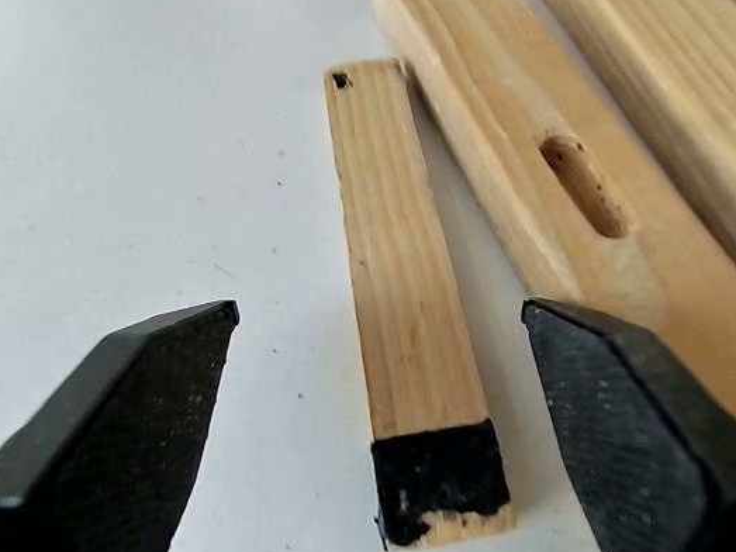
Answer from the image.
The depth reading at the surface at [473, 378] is 4 inches.
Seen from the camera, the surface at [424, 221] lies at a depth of 4 inches.
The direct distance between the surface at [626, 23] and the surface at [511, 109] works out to 2 inches.
